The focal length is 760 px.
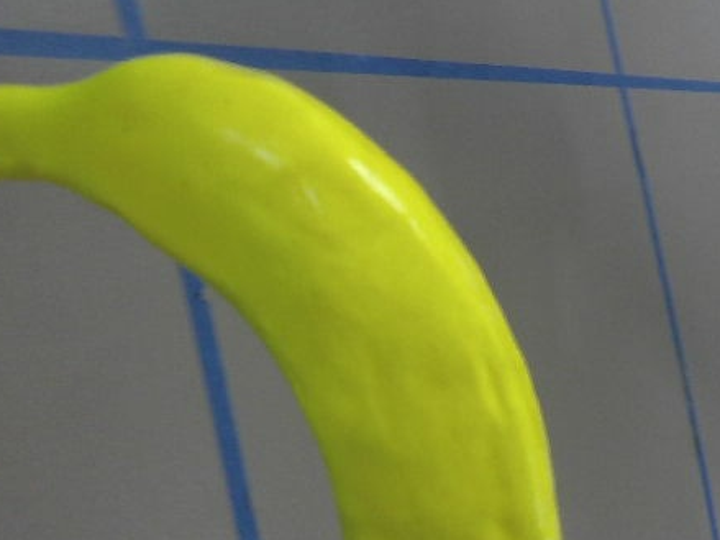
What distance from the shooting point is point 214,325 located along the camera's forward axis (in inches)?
12.76

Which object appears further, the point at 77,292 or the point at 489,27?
the point at 489,27

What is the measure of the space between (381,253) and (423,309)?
0.035 feet

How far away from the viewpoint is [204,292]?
32.3cm

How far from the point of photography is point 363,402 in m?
0.113

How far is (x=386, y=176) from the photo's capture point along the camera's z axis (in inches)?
5.00

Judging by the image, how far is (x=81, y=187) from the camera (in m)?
0.131

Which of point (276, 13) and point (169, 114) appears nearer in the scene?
point (169, 114)

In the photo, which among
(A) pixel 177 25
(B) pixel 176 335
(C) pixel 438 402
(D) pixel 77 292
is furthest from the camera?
(A) pixel 177 25

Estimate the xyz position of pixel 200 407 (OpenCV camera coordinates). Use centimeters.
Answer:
(-6.5, 5.7, 31.5)

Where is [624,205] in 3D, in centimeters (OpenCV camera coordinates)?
(19.4, -4.7, 55.1)

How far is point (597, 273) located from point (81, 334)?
352 millimetres

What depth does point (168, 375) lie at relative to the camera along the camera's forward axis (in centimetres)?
30.8

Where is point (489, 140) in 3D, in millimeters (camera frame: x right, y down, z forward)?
(79, -79, 461)

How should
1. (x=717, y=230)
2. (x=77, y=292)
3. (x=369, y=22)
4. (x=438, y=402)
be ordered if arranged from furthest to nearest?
(x=717, y=230)
(x=369, y=22)
(x=77, y=292)
(x=438, y=402)

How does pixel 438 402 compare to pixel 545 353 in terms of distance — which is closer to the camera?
pixel 438 402

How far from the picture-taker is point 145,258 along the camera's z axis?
30.9 centimetres

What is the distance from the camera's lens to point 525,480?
0.380ft

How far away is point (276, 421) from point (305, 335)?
230mm

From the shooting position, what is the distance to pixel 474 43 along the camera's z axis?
1.524ft

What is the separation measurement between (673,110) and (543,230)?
0.743ft

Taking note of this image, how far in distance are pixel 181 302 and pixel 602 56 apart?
1.286 ft

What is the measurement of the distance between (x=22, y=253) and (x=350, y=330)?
206 millimetres
